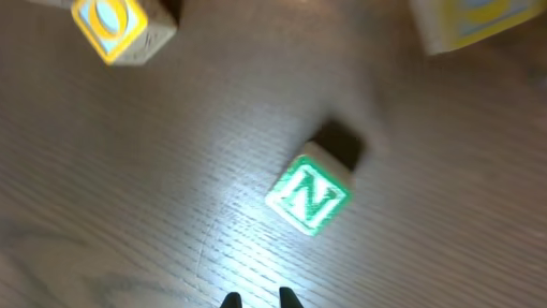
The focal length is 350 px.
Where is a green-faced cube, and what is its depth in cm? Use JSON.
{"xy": [309, 196], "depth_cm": 15.7}
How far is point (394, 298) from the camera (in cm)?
19.6
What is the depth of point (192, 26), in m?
0.176
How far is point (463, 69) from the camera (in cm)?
15.2
